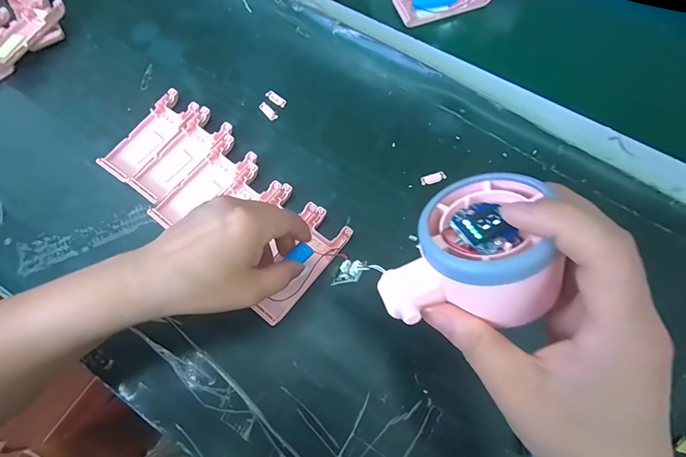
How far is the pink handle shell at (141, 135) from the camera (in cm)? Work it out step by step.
Edge pixels: (115, 177), (192, 102)
Physical size ≈ 10.6 cm
Size in the image = √((192 - 115)² + (177 - 102)²) = 107 px
Focal length ≈ 350 px
Depth = focal length × physical size / size in the image = 350 × 10.6 / 107 = 34.7 cm
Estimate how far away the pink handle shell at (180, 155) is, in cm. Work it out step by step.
Edge pixels: (227, 123), (149, 201)
Physical size ≈ 10.6 cm
Size in the image = √((227 - 149)² + (201 - 123)²) = 110 px
Depth = focal length × physical size / size in the image = 350 × 10.6 / 110 = 33.7 cm
